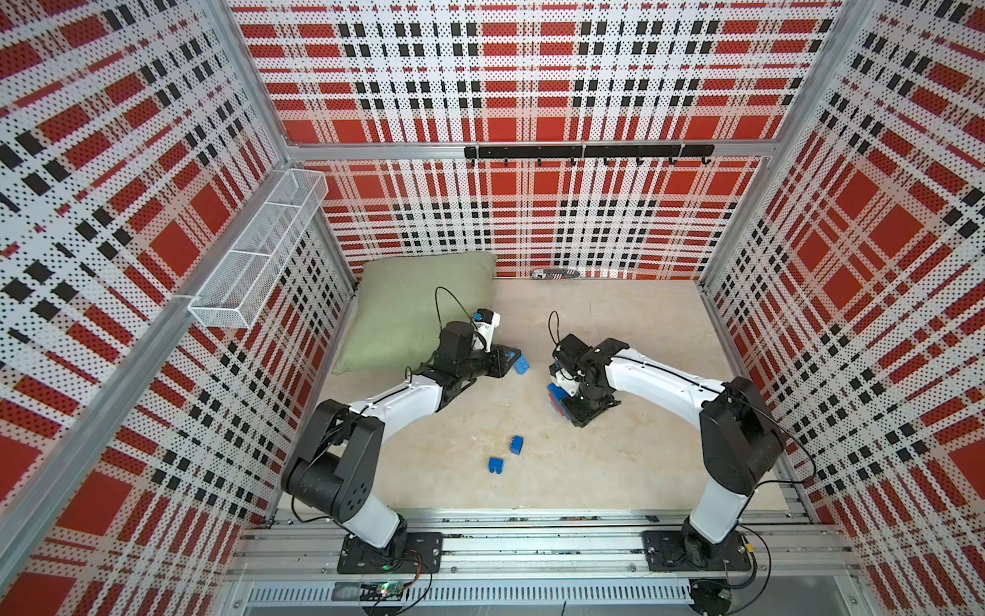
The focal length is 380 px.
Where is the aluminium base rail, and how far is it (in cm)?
(490, 563), 74.1 cm
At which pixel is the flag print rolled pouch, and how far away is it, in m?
(541, 272), 1.234 m
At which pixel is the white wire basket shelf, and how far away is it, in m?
(236, 288), 0.706 m
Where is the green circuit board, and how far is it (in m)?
(371, 590), 0.731 m
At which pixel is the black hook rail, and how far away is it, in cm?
(472, 152), 89.7 cm
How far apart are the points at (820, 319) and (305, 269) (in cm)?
126.9
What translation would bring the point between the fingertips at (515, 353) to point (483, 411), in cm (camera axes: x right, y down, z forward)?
-8.3, 15.3, 5.7
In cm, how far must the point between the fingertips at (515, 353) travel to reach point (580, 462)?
29.4
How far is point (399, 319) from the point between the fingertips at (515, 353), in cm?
32.4
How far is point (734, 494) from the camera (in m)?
0.498
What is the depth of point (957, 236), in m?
0.567
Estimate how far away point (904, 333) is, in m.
0.644
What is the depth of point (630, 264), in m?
1.247
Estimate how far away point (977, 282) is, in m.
0.544
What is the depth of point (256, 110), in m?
0.823
